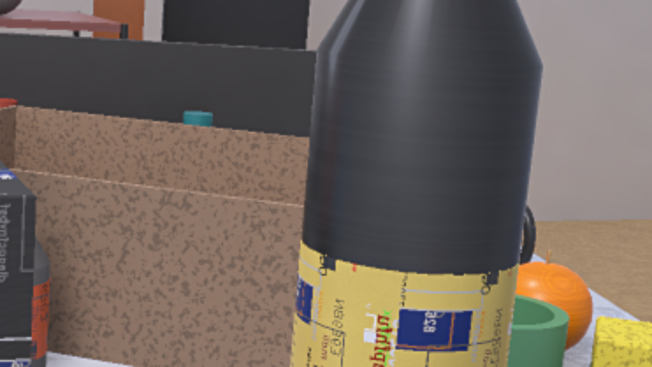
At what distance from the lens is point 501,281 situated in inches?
18.96

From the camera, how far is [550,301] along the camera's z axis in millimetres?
878

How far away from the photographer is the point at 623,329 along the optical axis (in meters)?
0.85

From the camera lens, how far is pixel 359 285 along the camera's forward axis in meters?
0.47

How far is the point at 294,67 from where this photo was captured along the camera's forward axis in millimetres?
1396

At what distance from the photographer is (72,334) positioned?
80.4cm

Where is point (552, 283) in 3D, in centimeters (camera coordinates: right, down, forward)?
(15.8, 7.1, 88.4)

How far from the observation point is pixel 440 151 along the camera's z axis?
1.499ft

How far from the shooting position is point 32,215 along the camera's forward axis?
0.48 metres

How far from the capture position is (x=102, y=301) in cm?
79.6
